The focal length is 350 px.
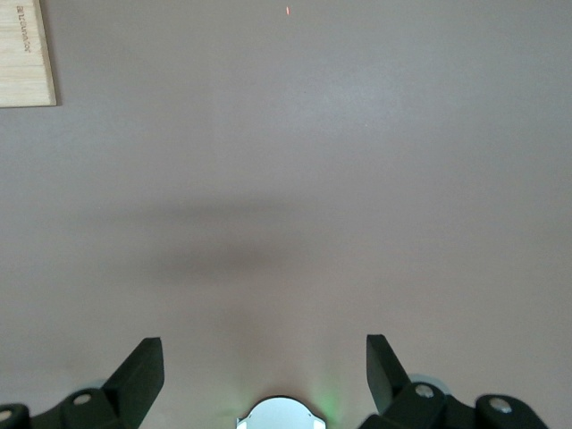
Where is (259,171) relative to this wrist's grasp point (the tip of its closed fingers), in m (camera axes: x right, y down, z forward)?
(-0.040, -0.140, 0.455)

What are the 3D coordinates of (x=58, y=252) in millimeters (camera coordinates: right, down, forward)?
(-444, 71, 662)

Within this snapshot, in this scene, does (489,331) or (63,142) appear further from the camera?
(489,331)

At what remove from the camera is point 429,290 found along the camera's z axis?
0.66 metres

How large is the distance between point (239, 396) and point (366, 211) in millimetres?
465

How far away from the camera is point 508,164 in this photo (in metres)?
0.60

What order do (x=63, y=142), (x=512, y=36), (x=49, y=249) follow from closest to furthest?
(x=512, y=36)
(x=63, y=142)
(x=49, y=249)

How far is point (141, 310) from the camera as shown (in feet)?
2.24

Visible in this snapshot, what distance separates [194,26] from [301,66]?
0.19m

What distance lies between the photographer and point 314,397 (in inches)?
28.12

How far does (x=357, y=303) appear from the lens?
66.7cm

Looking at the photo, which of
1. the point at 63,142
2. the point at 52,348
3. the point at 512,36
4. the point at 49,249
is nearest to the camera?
the point at 512,36

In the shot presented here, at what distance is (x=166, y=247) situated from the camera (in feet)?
2.14

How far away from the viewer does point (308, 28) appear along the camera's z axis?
0.57m

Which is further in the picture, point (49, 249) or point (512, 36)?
point (49, 249)

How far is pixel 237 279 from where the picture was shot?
0.66 m

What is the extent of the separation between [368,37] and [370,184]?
245 mm

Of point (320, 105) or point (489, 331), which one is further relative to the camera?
point (489, 331)

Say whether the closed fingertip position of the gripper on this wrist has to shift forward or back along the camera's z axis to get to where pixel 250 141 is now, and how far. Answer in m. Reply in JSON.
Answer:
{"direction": "forward", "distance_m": 0.445}

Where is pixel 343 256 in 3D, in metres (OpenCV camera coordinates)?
(0.104, 0.077, 0.648)

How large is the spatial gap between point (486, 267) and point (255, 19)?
60.5 centimetres

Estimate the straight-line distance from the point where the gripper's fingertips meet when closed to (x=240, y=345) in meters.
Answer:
0.57

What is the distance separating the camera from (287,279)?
0.66 m

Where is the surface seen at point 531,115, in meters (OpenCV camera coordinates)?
(0.415, -0.171, 0.585)

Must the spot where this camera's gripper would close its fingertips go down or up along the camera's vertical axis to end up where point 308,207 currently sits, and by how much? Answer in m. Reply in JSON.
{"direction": "up", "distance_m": 0.074}

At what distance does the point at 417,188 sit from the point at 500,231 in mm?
175

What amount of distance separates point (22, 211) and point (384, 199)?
676 mm
